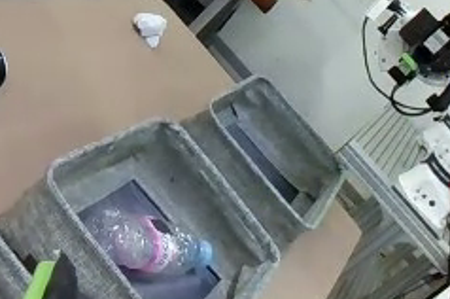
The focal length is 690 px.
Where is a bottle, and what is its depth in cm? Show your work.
Location: (142, 243)
Endpoints: (143, 272), (155, 218)
Size in the image = √((155 − 143)² + (272 − 218)²) = 55 px
Real size ≈ 5.5 cm
Depth = focal length × real size / size in the image = 690 × 5.5 / 55 = 69.0 cm
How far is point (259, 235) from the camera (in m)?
0.79
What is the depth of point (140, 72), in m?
1.03
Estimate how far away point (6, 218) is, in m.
0.58
